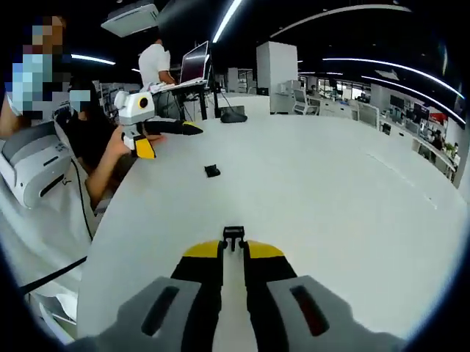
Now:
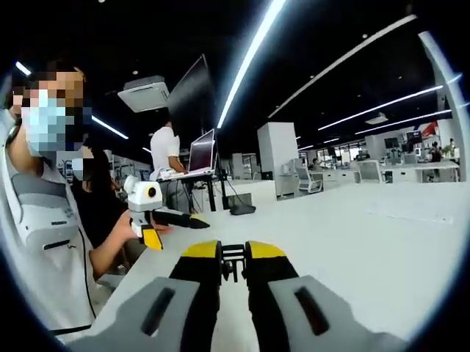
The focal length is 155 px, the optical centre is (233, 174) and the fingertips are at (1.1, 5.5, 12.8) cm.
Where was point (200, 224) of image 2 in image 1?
[193, 130]
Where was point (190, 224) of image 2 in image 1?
[183, 130]
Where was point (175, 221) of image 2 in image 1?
[168, 129]
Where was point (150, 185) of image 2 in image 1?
[142, 96]
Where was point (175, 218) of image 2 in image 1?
[167, 126]
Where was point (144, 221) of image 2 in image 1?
[136, 133]
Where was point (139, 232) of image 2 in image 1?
[131, 145]
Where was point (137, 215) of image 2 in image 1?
[129, 128]
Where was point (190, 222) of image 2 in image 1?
[183, 129]
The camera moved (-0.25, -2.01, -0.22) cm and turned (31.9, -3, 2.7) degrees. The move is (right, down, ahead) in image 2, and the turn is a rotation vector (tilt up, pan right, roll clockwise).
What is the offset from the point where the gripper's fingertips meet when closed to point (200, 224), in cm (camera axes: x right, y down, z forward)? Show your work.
Same point in image 1: (193, 130)
Lens distortion: small
With the camera's turn undone = (193, 130) rotated by (-31.9, 3, -2.7) degrees = (202, 220)
Disparity in y = 220 - 224 = -4 px, too small to triangulate
Depth by eye ≈ 35.0 cm
Right of the camera ≈ -7.8 cm
Down from the camera ≈ 11.9 cm
Offset = (right, down, depth) - fingertips = (-7.8, 11.9, 35.0) - (1.1, 5.5, 12.8) = (-8.9, 6.4, 22.2) cm
Would the fingertips close on that exact spot? no
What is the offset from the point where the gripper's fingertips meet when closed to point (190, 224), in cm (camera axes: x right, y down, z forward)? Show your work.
Same point in image 1: (183, 130)
Lens distortion: small
With the camera's turn undone = (183, 130) rotated by (-31.9, 3, -2.7) degrees = (192, 221)
Disparity in y = 221 - 224 = -3 px, too small to triangulate
Depth by eye ≈ 34.3 cm
Right of the camera ≈ -10.2 cm
Down from the camera ≈ 11.6 cm
Offset = (right, down, depth) - fingertips = (-10.2, 11.6, 34.3) - (1.1, 5.5, 12.8) = (-11.3, 6.1, 21.5) cm
Would the fingertips close on that exact spot? no
